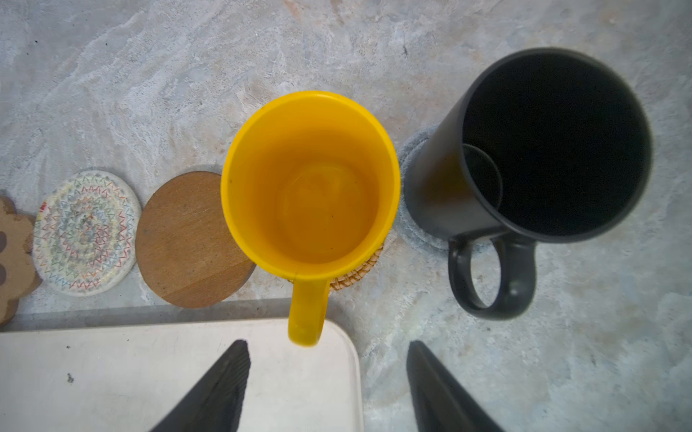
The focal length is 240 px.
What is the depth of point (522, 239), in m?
0.110
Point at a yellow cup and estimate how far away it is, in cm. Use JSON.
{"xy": [311, 186], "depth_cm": 19.7}
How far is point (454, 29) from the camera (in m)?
0.219
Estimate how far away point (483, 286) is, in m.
0.197
